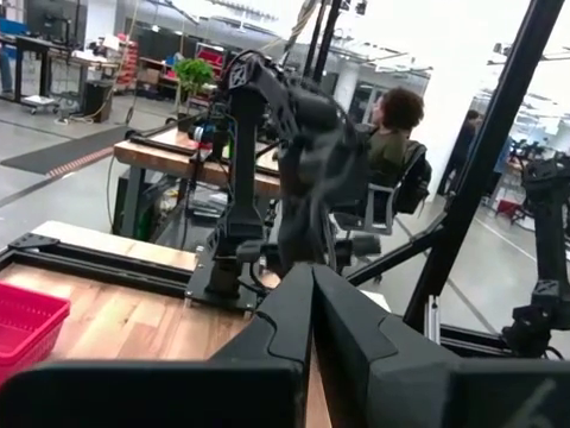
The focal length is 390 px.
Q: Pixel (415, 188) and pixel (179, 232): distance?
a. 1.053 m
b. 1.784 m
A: b
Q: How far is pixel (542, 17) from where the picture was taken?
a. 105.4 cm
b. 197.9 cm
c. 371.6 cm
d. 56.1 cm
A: d
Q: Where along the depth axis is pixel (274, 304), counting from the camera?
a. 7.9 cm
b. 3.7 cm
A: a
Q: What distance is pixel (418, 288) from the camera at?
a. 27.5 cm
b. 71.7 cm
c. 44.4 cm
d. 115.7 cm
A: b
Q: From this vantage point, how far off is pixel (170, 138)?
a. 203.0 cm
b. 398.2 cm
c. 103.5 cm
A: a
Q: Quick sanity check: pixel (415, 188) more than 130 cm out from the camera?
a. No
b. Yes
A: b
